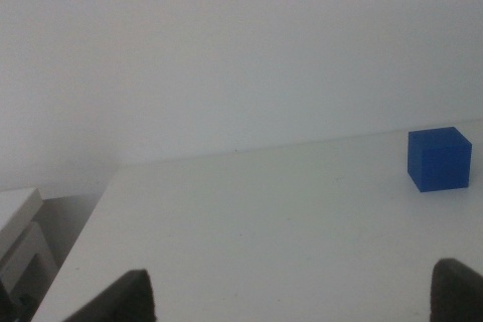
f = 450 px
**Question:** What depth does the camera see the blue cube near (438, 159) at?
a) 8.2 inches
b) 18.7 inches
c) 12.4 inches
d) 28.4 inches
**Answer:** b)

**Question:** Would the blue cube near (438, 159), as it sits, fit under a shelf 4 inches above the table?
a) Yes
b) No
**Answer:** a)

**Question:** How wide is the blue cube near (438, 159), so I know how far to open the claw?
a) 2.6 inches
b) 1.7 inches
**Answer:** a)

